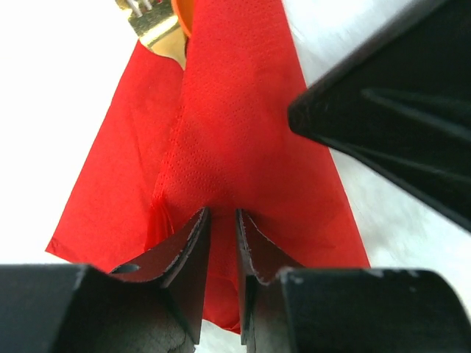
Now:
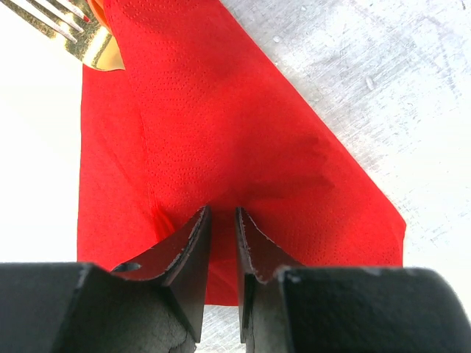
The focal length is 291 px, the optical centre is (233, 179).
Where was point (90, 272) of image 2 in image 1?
on the gripper
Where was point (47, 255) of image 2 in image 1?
hidden
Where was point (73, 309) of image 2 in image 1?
on the gripper
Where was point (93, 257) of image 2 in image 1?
hidden
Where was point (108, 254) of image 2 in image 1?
hidden
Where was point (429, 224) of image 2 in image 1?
hidden
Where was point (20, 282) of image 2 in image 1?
on the gripper
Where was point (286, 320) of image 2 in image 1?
on the gripper
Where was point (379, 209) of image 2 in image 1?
hidden
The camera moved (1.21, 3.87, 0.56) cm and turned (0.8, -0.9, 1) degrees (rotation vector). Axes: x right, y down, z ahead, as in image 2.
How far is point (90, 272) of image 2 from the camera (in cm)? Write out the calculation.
Same point in image 1: it moves with the camera, so can't triangulate
Estimated depth ≈ 3.4 cm
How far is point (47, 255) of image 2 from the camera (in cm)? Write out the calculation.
Same point in image 1: hidden, so can't triangulate
Estimated depth ≈ 15.8 cm
